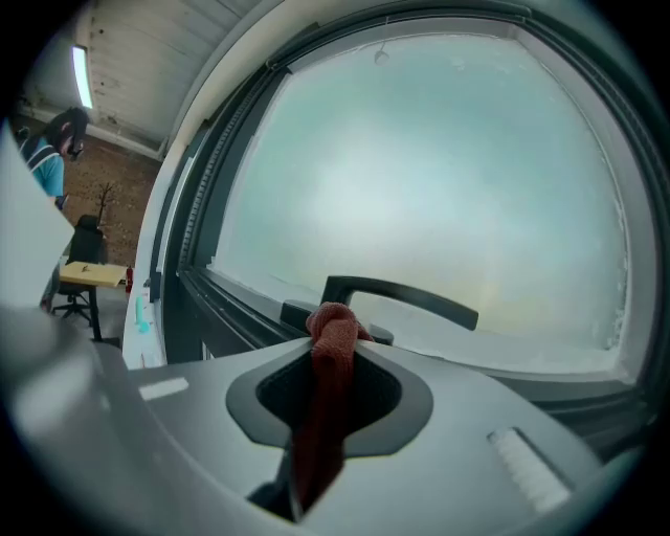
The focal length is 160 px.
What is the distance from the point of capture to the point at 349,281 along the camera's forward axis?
135 millimetres

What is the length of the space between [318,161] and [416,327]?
10.10 inches

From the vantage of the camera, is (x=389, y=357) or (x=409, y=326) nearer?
(x=389, y=357)

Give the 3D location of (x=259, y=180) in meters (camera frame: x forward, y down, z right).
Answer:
(0.301, -0.177, -0.164)

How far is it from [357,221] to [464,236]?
11.2 cm

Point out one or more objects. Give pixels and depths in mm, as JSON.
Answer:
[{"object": "dark red cloth", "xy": [332, 382], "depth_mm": 78}]

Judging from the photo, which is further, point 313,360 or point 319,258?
point 319,258

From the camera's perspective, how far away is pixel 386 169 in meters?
0.168

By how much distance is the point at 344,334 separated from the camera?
0.087 metres

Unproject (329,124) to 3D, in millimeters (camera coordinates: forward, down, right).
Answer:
(227, -245, -10)

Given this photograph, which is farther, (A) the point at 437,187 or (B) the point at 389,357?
(A) the point at 437,187

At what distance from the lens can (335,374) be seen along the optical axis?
7.7cm

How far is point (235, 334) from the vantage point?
0.438 ft

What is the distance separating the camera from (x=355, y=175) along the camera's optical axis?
0.613 feet

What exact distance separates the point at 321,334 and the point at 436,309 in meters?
0.076

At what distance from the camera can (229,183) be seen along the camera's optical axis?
35.5 cm

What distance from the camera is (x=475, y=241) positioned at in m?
0.118

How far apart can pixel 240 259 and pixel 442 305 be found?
1.084ft
